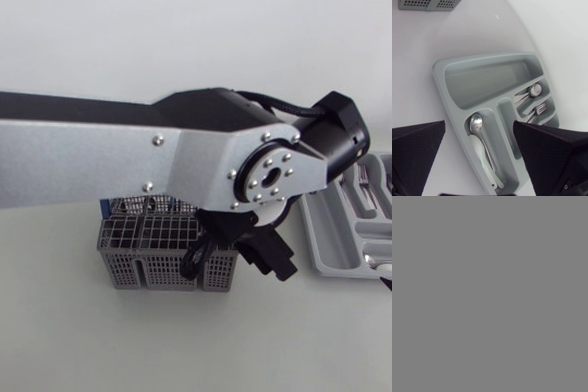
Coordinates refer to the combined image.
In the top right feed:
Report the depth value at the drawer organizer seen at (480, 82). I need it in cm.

25.5 cm

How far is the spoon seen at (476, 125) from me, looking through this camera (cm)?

21.1 cm

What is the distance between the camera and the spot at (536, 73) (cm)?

40.4 cm

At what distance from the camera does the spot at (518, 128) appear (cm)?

9.9 cm

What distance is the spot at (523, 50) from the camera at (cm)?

47.1 cm

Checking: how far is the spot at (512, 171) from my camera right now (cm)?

21.2 cm

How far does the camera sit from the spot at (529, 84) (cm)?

29.4 cm

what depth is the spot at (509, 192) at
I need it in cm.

19.8 cm

